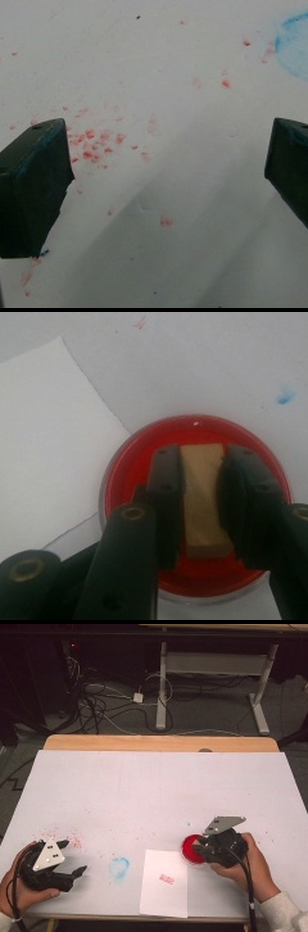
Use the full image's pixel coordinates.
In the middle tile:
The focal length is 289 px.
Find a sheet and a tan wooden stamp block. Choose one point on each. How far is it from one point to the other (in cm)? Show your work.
Sheet: pixel (11, 434), depth ≈ 14.0 cm
Tan wooden stamp block: pixel (203, 501), depth ≈ 9.5 cm
Difference in the image plane ≈ 9.4 cm
Depth difference = 14.0 - 9.5 = 4.5 cm
Straight-line distance = sqrt(difference in the image plane^2 + depth difference^2) = sqrt(9.4^2 + 4.5^2) = 10.4 cm
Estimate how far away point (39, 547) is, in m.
0.12
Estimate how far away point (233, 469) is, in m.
0.09
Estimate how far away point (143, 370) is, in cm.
15.9
